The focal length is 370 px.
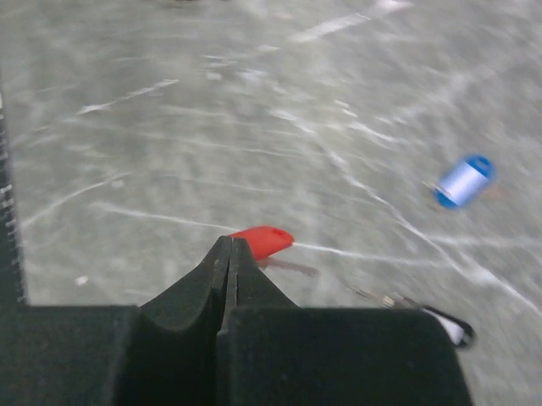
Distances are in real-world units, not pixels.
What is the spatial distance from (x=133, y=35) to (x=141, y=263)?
23.1 centimetres

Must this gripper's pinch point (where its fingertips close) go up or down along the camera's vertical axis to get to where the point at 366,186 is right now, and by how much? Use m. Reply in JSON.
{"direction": "up", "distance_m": 0.032}

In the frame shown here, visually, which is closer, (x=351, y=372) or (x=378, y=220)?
(x=351, y=372)

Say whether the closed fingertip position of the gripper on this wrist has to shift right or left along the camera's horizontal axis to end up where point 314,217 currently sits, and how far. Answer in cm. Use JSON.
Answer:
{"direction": "right", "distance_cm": 5.3}

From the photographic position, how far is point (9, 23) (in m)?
0.397

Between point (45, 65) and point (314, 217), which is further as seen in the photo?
point (45, 65)

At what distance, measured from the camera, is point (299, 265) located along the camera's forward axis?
0.321 metres

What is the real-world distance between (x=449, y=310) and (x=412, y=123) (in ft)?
0.497

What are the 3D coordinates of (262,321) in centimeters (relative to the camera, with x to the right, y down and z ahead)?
(-0.1, 1.1, 3.3)

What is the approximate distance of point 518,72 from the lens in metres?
0.294

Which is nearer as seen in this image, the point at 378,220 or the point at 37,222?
the point at 378,220

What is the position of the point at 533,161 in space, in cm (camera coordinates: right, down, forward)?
(19.8, -3.1, 29.0)

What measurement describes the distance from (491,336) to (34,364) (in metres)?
0.333

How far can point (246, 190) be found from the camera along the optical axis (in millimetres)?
333

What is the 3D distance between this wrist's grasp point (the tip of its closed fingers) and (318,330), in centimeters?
11.8

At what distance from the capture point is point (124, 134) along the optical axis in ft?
1.182

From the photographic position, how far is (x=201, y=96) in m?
0.346

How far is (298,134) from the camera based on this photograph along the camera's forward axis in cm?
32.6

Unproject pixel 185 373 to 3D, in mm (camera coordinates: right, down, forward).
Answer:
(-13, 25, 53)

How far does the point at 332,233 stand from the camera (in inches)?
12.47

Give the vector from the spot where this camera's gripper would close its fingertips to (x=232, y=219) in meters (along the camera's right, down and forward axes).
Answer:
(-0.019, -0.003, 0.186)

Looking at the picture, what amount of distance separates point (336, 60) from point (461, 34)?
0.099 m

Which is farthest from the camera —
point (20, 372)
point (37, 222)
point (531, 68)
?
point (37, 222)

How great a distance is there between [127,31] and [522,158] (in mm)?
375

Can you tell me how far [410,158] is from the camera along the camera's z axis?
307mm

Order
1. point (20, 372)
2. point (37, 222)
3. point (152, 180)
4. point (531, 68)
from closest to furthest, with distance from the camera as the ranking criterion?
point (20, 372) < point (531, 68) < point (152, 180) < point (37, 222)

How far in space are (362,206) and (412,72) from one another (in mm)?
118
